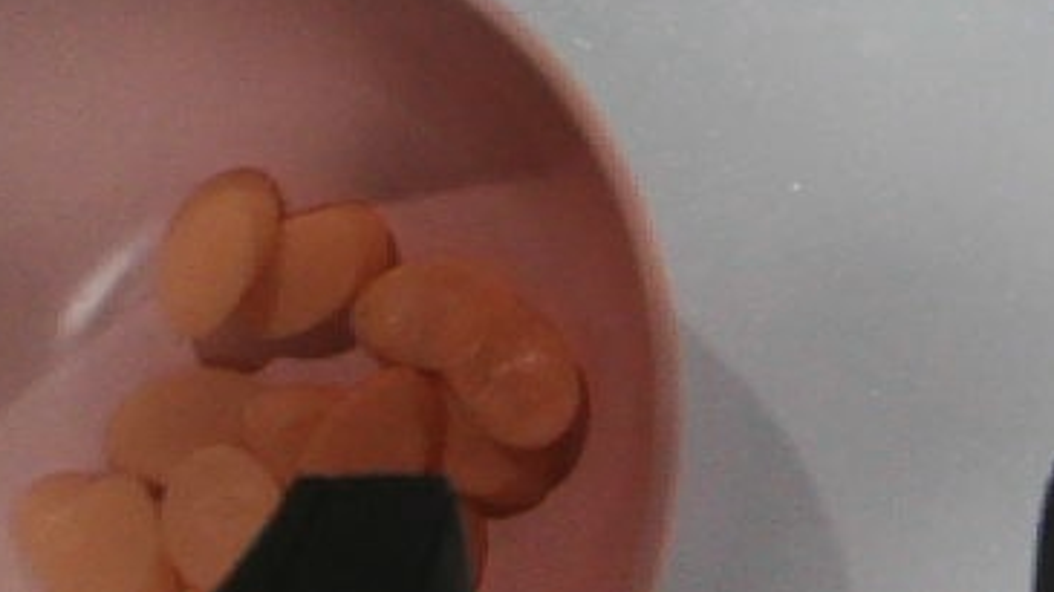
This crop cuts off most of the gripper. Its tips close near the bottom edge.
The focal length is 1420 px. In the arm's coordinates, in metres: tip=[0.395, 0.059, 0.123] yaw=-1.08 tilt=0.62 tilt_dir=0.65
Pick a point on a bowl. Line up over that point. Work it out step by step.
Bowl: at (21, 96)
Going straight down, the gripper lands at: (827, 563)
Gap right in the image: about -0.108 m
Gap up in the image: about 0.066 m
Image right, in the arm's axes = (cos(yaw), sin(yaw)) = (cos(-1.08), sin(-1.08)) = (0.471, -0.882)
Image up, in the arm's axes = (-sin(yaw), cos(yaw)) = (0.882, 0.471)
Move = gap right * image right + gap up * image up = -0.108 * (0.471, -0.882) + 0.066 * (0.882, 0.471) = (0.007, 0.126) m
Target = tip + move = (0.395, 0.059) + (0.007, 0.126) = (0.402, 0.185) m
Length of the move = sqrt(0.007^2 + 0.126^2) = 0.126 m
Lined up to begin with (within 0.02 m)? 0.126 >= 0.02, so no
